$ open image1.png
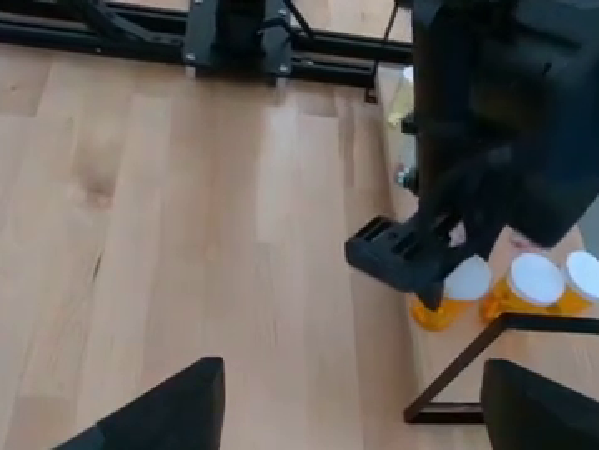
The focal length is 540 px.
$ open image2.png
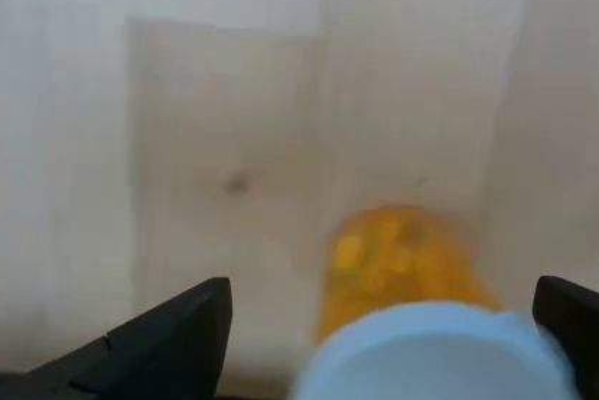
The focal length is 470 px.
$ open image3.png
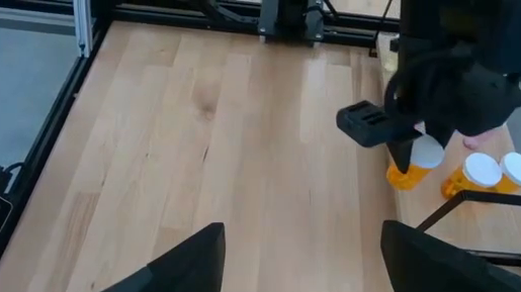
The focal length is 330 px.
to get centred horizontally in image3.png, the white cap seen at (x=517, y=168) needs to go left.
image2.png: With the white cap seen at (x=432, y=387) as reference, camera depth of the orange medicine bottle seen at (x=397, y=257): farther.
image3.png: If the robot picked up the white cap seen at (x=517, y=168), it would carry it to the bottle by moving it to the left in the frame.
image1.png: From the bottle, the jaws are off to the left as seen in the photo.
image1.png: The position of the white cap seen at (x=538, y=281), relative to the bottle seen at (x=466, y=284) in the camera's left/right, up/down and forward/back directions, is 6 cm to the right, 0 cm up and 2 cm forward.
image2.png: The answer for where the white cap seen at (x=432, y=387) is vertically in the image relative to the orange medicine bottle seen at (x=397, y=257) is down.
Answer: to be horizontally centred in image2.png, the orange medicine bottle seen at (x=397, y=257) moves left.
